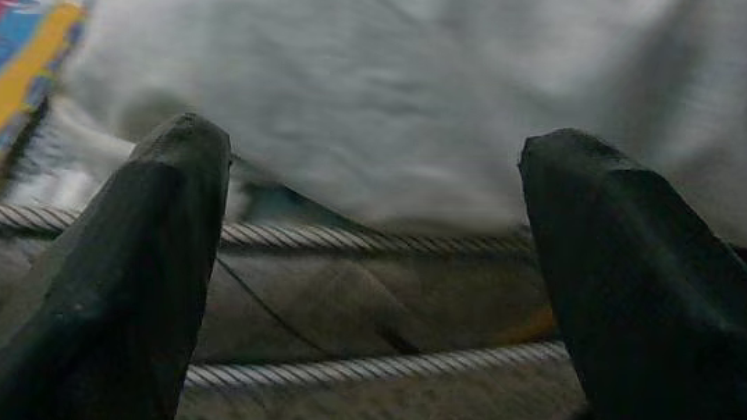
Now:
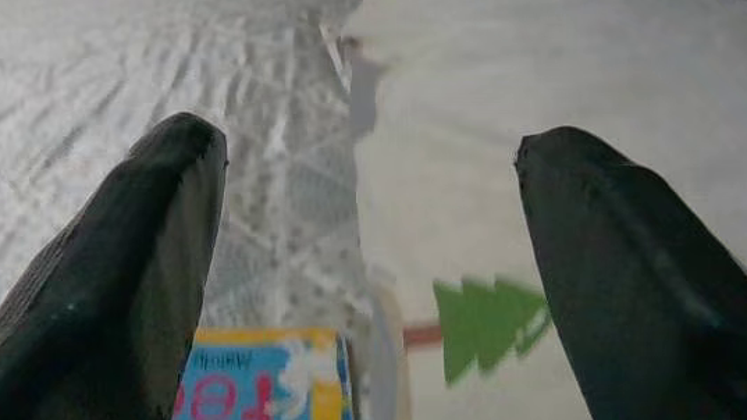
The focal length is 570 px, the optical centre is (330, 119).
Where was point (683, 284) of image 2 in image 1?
on the gripper
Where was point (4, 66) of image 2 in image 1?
out of view
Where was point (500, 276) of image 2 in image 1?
out of view
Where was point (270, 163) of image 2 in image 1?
out of view
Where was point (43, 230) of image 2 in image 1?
out of view
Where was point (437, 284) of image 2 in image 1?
out of view
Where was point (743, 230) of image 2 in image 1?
out of view
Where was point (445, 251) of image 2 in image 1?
out of view
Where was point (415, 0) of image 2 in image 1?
out of view
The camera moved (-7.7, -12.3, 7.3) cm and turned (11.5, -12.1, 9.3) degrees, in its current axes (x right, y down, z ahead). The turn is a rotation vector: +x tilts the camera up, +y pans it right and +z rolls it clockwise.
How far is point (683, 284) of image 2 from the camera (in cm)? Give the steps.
In image 1: it moves with the camera, so can't triangulate
Depth ≈ 6.1 cm
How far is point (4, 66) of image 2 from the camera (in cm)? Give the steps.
In image 1: out of view, so can't triangulate
Depth ≈ 73.5 cm
